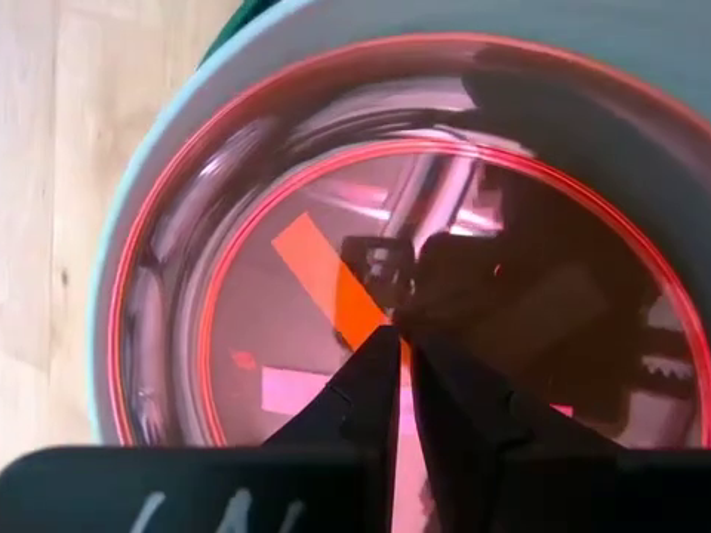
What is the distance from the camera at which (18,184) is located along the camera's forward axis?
0.677 feet

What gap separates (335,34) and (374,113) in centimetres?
1.8

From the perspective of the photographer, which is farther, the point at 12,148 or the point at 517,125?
the point at 12,148

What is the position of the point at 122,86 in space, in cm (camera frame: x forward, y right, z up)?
(17.8, -8.6, 6.7)

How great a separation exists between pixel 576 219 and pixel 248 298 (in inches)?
3.11

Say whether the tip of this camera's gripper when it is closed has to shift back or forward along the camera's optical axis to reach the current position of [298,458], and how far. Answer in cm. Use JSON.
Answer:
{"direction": "back", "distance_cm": 7.5}

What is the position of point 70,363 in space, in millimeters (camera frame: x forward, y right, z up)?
(225, -135, -46)

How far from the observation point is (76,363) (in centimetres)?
22.4

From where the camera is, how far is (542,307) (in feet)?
0.354

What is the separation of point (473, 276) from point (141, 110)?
13.9 cm

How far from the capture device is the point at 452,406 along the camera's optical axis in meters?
0.073

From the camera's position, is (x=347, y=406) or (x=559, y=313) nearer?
(x=347, y=406)

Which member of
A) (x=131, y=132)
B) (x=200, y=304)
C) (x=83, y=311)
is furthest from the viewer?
(x=83, y=311)

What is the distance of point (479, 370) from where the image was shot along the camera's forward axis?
81 mm

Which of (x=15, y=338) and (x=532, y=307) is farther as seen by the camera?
(x=15, y=338)

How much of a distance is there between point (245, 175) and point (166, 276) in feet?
0.104

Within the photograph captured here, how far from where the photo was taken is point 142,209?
4.24 inches

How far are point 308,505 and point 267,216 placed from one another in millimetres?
88

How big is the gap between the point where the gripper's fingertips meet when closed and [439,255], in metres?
0.024

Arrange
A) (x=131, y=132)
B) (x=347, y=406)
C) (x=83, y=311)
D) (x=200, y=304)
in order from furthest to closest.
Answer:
1. (x=83, y=311)
2. (x=131, y=132)
3. (x=200, y=304)
4. (x=347, y=406)

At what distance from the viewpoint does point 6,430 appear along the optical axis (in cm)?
25.4

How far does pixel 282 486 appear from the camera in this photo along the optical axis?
0.113ft

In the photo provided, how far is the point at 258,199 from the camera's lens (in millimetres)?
115

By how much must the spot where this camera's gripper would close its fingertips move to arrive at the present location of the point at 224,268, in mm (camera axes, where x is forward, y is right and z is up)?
(10, -43, 20)

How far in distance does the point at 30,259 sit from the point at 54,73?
0.084 metres

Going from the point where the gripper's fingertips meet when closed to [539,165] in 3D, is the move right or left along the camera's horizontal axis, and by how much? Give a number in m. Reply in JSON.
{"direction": "right", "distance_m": 0.029}

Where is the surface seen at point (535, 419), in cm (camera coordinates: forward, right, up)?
(6.4, 2.4, -2.1)
